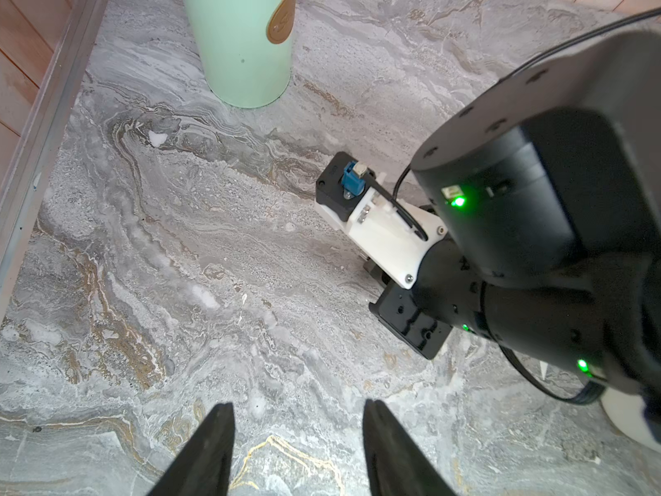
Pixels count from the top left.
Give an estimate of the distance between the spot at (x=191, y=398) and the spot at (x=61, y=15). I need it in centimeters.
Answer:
approx 49.0 centimeters
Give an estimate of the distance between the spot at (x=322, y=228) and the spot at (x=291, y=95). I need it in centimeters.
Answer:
approx 16.1 centimeters
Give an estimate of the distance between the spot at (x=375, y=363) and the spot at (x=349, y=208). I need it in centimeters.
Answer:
approx 17.0 centimeters
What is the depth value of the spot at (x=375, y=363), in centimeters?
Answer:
About 28.8 centimeters from the camera.
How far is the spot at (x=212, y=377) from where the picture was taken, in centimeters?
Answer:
Around 25.7 centimeters.
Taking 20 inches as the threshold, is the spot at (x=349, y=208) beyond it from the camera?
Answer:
No.
